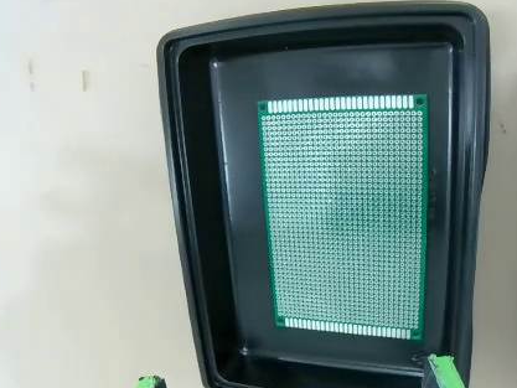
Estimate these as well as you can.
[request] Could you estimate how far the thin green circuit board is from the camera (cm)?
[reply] About 20.1 cm.
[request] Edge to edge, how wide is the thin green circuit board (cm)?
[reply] About 7.8 cm.
